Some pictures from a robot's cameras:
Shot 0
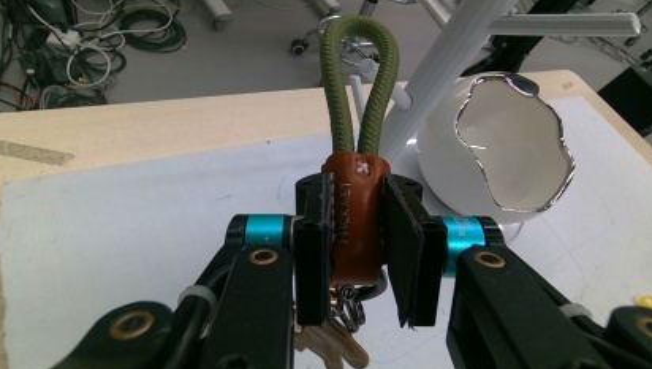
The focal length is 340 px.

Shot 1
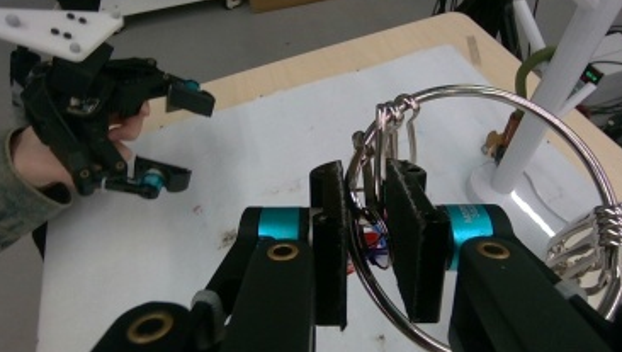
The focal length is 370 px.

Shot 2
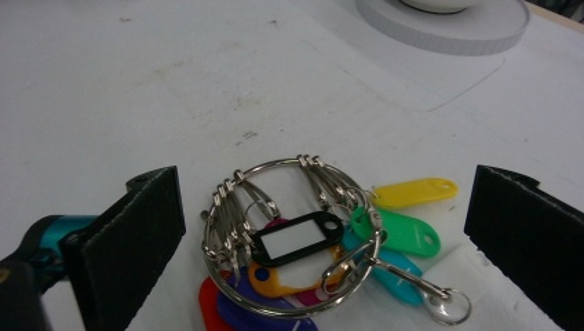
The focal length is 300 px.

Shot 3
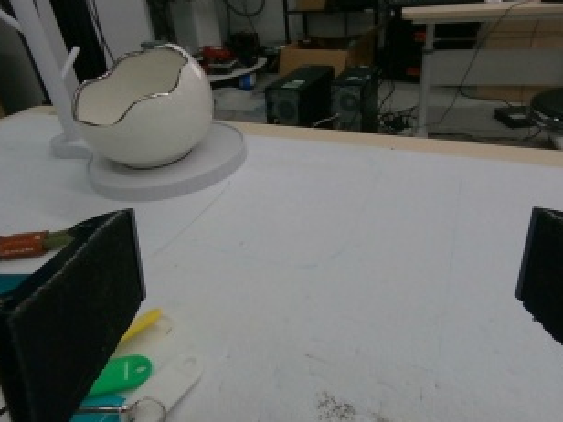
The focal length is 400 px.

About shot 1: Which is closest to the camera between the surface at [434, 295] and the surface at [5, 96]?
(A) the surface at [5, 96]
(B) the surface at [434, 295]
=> B
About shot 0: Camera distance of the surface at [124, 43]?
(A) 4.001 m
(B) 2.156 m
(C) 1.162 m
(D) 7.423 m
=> C
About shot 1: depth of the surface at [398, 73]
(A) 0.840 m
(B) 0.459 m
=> B
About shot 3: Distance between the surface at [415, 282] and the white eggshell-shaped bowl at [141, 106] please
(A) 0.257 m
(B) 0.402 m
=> A
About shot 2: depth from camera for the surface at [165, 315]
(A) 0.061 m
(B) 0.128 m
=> B
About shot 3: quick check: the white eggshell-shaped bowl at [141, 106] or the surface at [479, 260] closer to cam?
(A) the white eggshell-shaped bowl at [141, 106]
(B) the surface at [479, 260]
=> B
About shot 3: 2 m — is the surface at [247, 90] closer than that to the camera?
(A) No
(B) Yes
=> A
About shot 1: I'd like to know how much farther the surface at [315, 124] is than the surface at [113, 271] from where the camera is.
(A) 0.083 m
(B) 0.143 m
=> A
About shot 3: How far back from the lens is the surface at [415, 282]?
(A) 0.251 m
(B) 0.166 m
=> A
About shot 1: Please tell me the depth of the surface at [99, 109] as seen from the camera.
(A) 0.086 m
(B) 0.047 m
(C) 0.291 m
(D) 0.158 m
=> C
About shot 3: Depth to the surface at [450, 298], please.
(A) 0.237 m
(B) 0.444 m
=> A
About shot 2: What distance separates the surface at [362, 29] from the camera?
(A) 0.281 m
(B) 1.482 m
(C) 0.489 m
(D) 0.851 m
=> A
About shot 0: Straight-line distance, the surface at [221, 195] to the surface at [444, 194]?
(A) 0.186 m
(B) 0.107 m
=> A
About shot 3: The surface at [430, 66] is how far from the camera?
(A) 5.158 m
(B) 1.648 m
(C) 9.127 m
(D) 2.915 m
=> B
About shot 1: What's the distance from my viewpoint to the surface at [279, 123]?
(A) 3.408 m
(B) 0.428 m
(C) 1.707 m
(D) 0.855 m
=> B
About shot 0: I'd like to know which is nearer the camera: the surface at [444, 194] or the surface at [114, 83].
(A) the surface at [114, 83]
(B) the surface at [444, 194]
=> B
